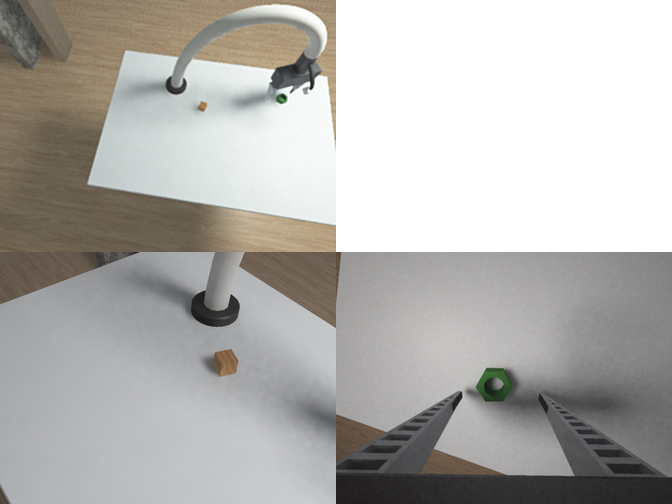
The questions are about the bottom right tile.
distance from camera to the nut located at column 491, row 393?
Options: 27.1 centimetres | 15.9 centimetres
15.9 centimetres
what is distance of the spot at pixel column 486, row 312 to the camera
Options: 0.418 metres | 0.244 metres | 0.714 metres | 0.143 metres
0.143 metres
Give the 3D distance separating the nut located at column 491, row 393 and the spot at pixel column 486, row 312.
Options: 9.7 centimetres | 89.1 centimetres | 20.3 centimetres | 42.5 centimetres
9.7 centimetres
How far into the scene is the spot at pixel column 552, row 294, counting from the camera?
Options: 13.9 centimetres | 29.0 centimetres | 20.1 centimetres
13.9 centimetres
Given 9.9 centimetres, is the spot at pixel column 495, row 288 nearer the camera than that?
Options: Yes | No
No
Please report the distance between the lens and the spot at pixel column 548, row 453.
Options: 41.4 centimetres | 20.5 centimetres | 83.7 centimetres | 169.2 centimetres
20.5 centimetres
